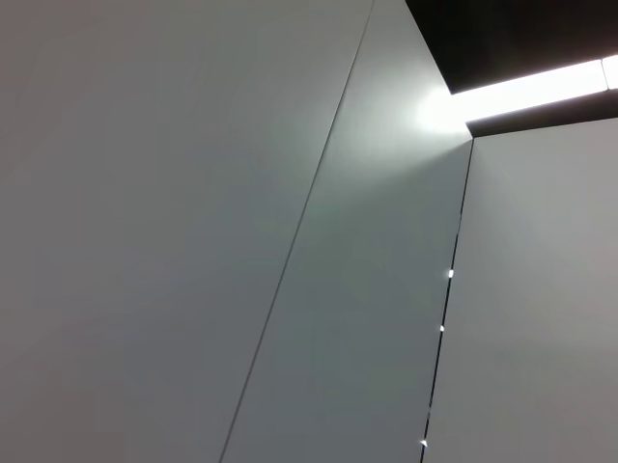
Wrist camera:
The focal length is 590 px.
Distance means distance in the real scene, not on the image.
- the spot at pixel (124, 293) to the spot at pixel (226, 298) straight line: 0.118 metres
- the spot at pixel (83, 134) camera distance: 0.436 metres
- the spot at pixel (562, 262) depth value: 0.955 metres
